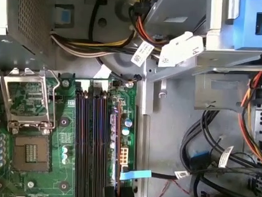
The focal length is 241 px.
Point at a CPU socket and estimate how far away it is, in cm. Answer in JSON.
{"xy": [31, 152], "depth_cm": 27.5}
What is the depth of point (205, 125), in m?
0.265
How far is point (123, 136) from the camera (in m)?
0.274
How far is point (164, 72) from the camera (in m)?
0.201
